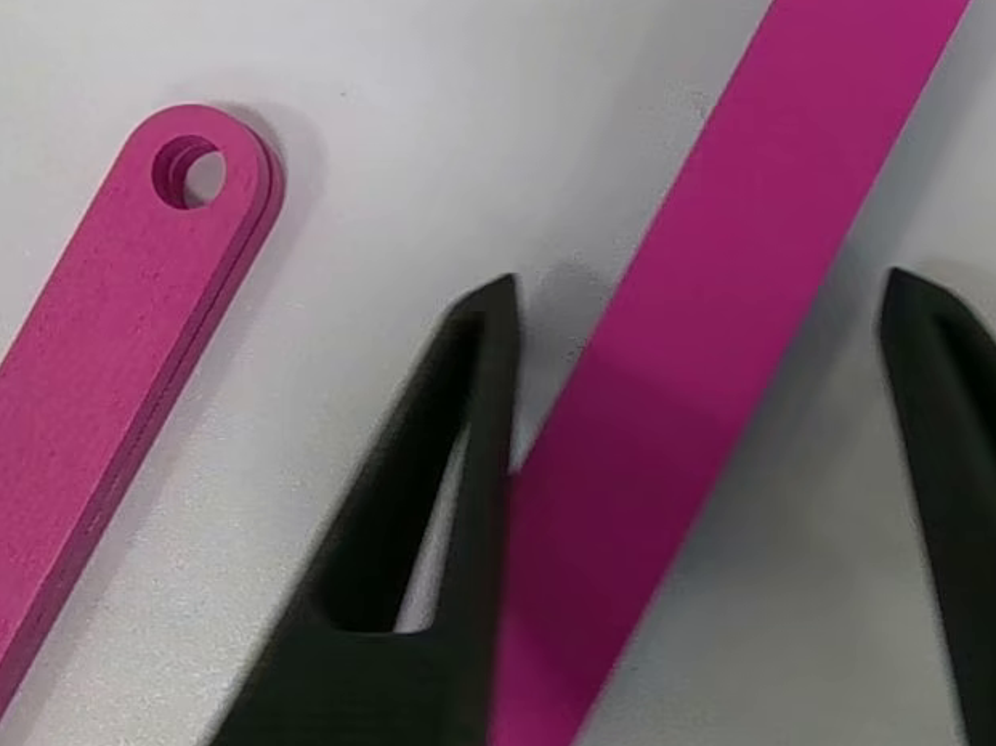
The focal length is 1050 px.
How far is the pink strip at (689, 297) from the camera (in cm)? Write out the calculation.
Actual size ≈ 1.9 cm
Opposite edges: (631, 266), (785, 349)
Size in the image = √((785 − 631)² + (349 − 266)²) = 175 px
Distance = focal length × actual size / size in the image = 1050 × 1.9 / 175 = 11.4 cm
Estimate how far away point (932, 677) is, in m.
0.124
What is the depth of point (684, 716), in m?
0.124
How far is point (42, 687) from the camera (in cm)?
12.7
